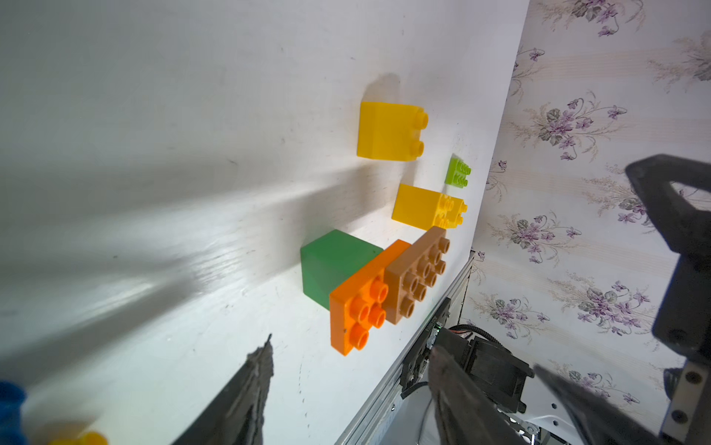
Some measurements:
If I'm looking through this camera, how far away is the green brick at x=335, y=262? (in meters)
0.137
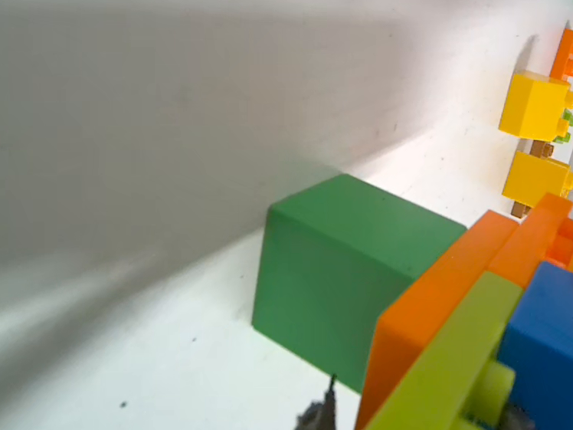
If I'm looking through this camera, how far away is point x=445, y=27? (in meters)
0.162
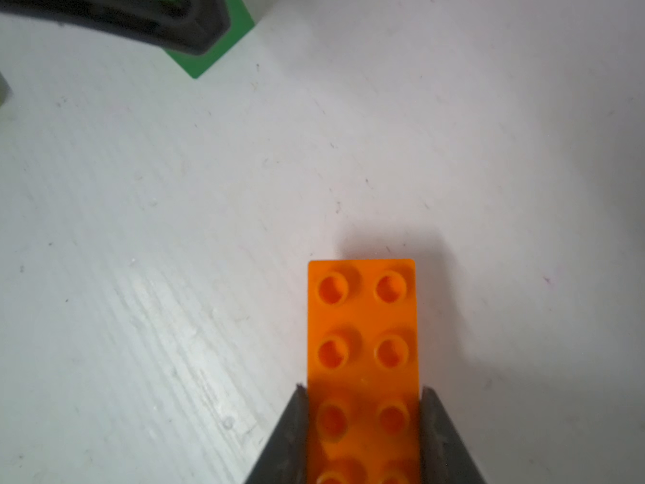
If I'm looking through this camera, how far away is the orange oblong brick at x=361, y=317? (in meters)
0.093
